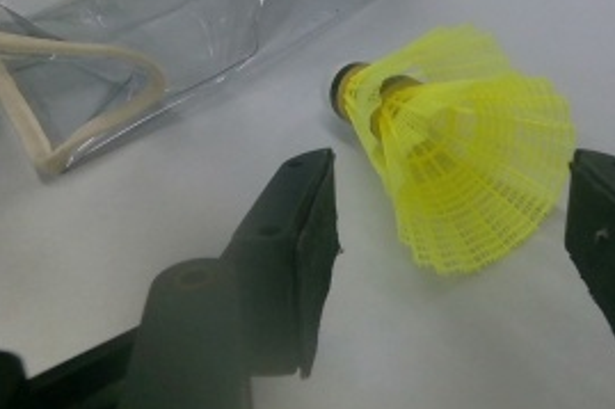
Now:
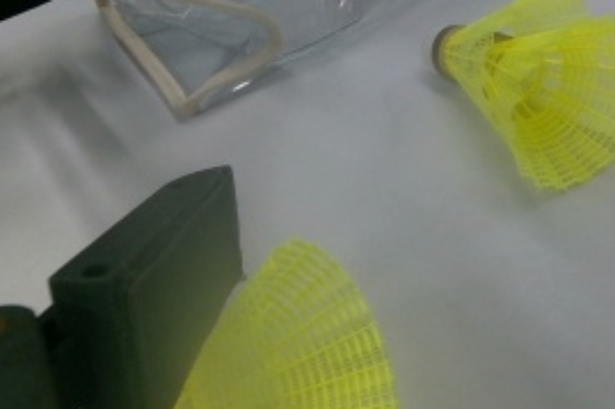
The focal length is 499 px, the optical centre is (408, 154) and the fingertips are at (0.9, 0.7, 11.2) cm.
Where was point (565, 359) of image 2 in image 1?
out of view
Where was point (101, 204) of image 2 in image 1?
out of view
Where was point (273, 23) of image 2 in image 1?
[151, 63]
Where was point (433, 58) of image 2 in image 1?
[332, 102]
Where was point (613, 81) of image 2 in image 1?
[531, 136]
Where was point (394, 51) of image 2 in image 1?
[298, 87]
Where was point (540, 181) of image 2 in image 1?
[445, 264]
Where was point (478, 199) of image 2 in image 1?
[377, 285]
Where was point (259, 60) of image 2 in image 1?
[139, 104]
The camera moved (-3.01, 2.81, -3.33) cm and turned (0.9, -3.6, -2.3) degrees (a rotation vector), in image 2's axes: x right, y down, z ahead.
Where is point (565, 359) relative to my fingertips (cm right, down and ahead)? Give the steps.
In image 1: out of view, so can't triangulate
Estimated depth ≈ 15.2 cm
Right of the camera = (x - centre x) * depth / focal length = (565 - 408) * 15.2 / 499 = 4.8 cm
Down from the camera = (y - centre y) * depth / focal length = (359 - 154) * 15.2 / 499 = 6.2 cm
From the fingertips = (right, down, depth) - fingertips = (4.8, 6.2, 15.2) - (0.9, 0.7, 11.2) = (3.9, 5.5, 4.0) cm
Between the fingers? no
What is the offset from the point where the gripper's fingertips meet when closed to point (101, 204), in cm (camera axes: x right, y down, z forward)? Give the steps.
In image 1: out of view, so can't triangulate
Estimated depth ≈ 24.0 cm
Right of the camera = (x - centre x) * depth / focal length = (101 - 408) * 24.0 / 499 = -14.8 cm
Down from the camera = (y - centre y) * depth / focal length = (204 - 154) * 24.0 / 499 = 2.4 cm
From the fingertips = (right, down, depth) - fingertips = (-14.8, 2.4, 24.0) - (0.9, 0.7, 11.2) = (-15.7, 1.7, 12.8) cm
Between the fingers? no
